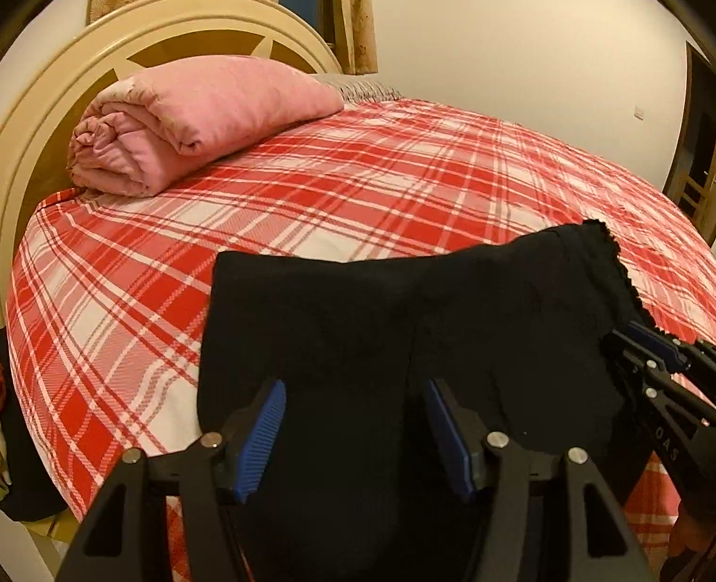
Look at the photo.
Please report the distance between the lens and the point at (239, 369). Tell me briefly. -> Its depth is about 12.4 centimetres.
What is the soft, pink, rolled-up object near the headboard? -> It looks like a rolled-up blanket or quilt.
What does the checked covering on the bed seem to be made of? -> Woven fabric
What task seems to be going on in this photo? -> A dark piece of clothing is being handled over a bed, perhaps to fold it or lay it out.
